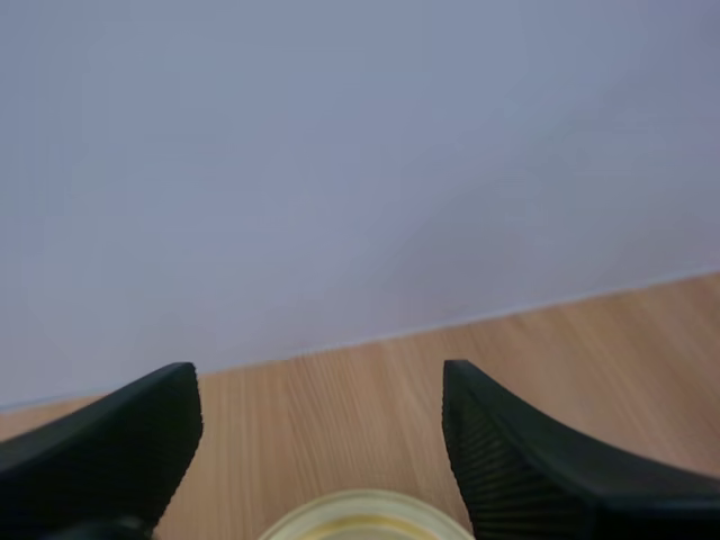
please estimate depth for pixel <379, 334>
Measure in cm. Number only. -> 41
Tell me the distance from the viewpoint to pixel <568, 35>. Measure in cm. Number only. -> 22
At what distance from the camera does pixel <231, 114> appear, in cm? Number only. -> 21
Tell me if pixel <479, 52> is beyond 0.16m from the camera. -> Yes.
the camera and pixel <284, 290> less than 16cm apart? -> No.
